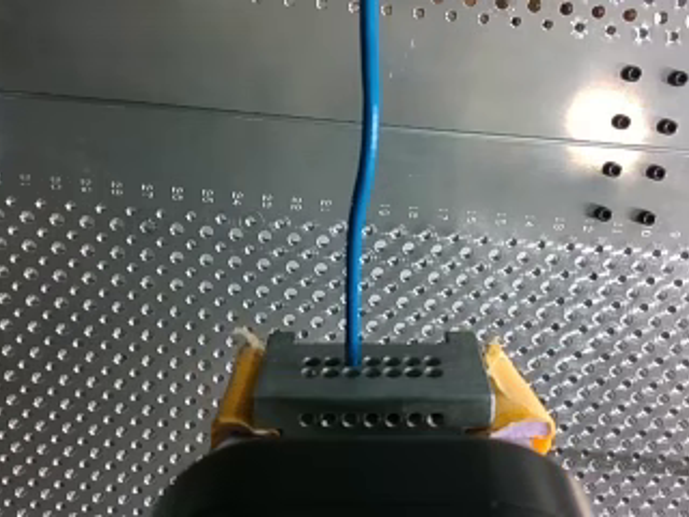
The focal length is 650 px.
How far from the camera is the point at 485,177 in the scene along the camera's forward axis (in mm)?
432

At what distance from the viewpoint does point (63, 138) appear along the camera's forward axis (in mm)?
432

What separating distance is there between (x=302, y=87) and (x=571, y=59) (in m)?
0.171

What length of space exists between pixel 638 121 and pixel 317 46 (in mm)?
212

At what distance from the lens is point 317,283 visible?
0.456 m

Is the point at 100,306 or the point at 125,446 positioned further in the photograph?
the point at 125,446

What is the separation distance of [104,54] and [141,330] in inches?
7.34

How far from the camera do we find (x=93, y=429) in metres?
0.496

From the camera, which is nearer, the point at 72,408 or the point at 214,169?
the point at 214,169

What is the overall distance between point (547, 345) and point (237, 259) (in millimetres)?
231

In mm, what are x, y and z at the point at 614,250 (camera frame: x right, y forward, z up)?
(187, 445, 5)

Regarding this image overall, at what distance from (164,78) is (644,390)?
1.317 feet

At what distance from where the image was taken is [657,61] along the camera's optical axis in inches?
16.12

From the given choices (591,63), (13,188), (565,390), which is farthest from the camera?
(565,390)

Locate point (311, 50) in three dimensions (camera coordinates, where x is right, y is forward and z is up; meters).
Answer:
(-0.021, 0.412, 0.130)

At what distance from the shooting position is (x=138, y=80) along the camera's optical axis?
0.420m

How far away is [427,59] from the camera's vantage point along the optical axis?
41.3 cm

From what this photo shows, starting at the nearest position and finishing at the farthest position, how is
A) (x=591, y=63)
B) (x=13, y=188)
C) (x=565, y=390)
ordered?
(x=591, y=63), (x=13, y=188), (x=565, y=390)

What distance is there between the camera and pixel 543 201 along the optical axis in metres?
0.436

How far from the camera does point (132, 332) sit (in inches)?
18.44

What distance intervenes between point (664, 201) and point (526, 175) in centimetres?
9.5

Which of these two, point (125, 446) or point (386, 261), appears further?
point (125, 446)

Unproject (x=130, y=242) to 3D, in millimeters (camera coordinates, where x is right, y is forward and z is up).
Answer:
(-147, 449, 11)
